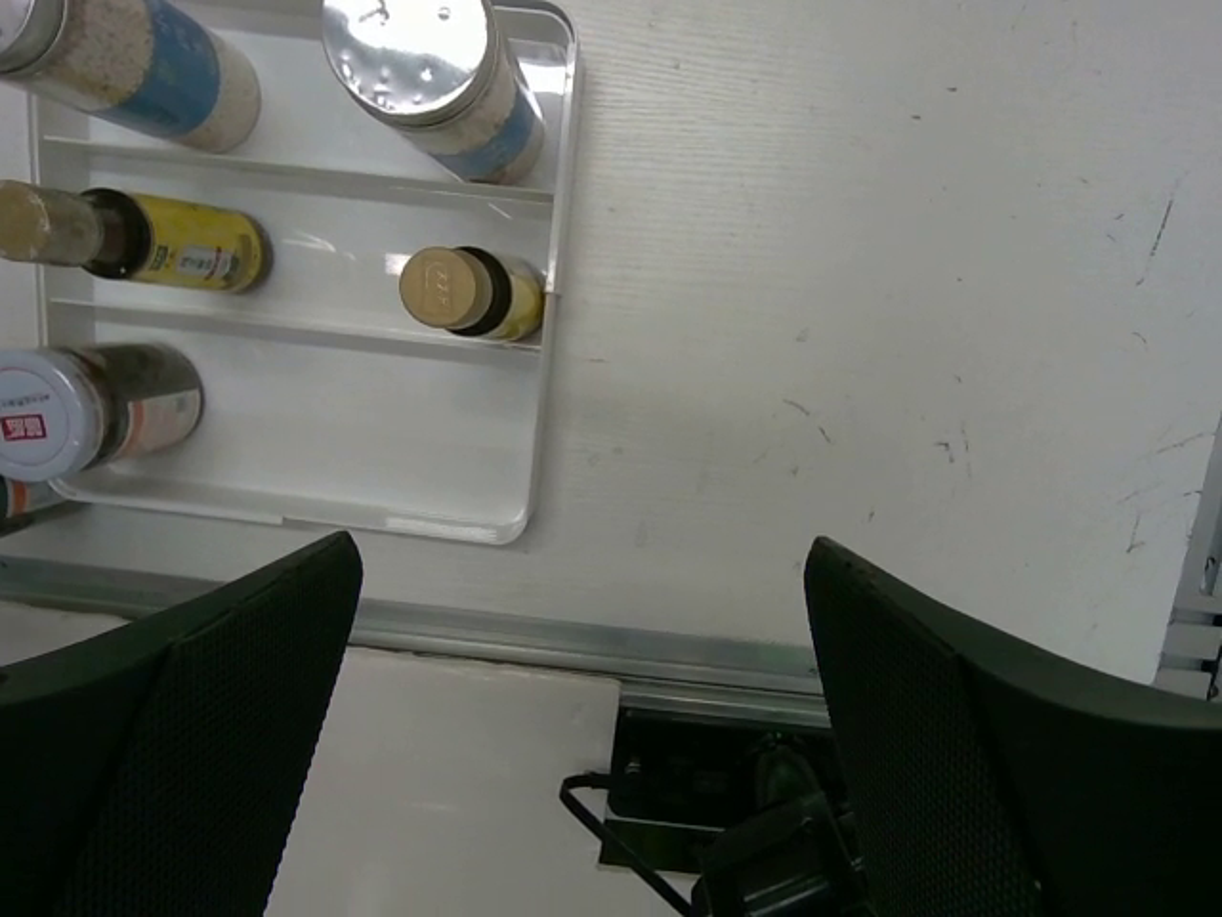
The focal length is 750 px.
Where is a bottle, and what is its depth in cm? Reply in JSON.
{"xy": [111, 234], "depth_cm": 29.5}
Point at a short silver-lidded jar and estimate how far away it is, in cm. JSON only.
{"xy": [430, 67], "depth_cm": 25.0}
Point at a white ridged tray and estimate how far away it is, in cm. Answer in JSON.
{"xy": [354, 415], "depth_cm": 42.6}
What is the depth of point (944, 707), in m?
0.087
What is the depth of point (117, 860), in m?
0.078
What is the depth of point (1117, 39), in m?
0.373
